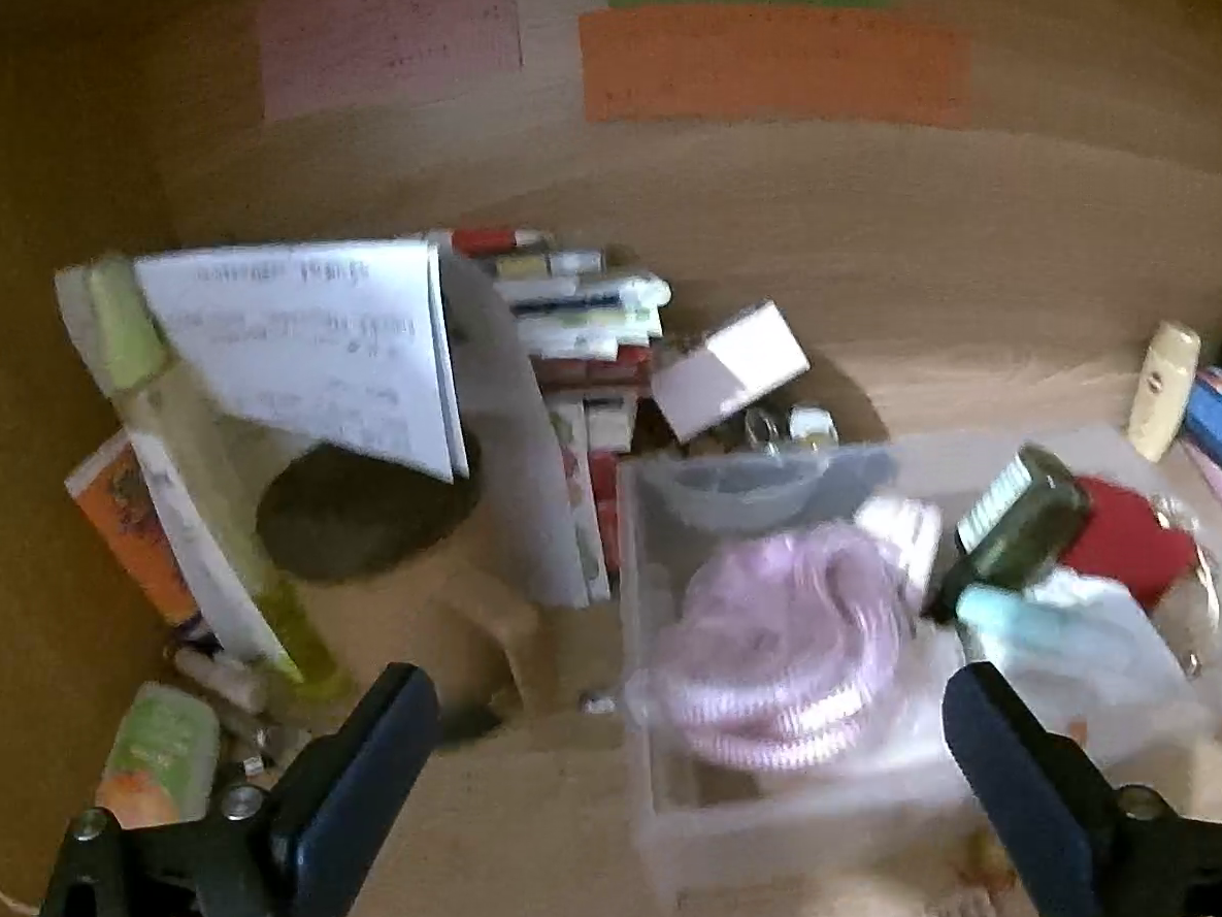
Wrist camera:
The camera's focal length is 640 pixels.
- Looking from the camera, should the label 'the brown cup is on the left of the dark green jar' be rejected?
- No
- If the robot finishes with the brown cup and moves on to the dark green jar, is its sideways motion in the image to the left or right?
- Right
